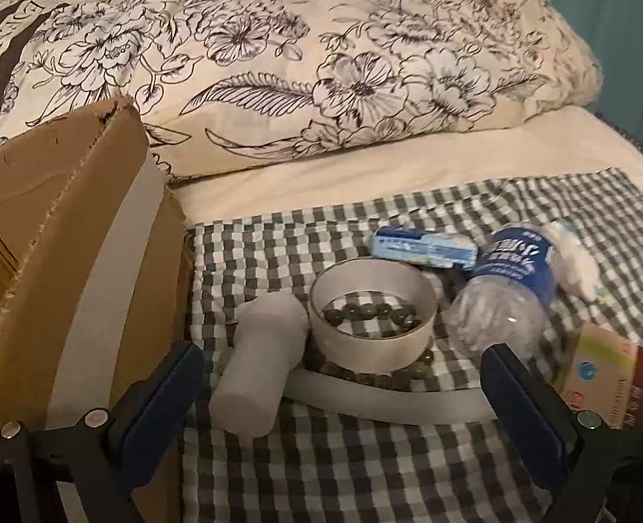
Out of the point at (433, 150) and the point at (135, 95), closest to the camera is the point at (135, 95).
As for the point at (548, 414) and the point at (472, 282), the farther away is the point at (472, 282).
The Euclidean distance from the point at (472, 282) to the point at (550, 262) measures 57 millimeters.
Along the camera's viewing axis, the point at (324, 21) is 332 millimeters out.
